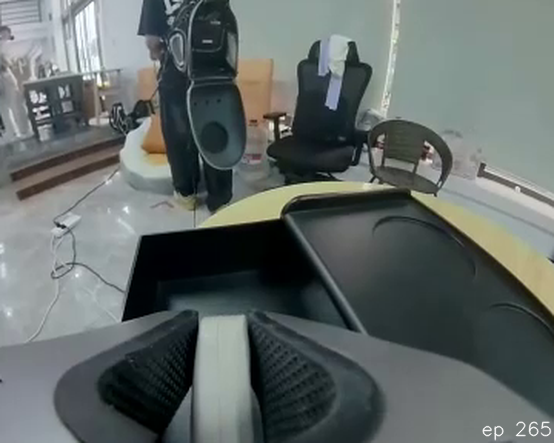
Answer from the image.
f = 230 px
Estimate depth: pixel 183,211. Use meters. About 1.73 m
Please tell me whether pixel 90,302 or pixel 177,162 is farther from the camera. Pixel 177,162
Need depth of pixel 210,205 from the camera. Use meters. About 1.75 m
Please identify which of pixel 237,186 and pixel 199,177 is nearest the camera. Pixel 199,177
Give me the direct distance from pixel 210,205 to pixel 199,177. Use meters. About 0.24 m
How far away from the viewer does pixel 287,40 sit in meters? About 1.91 m
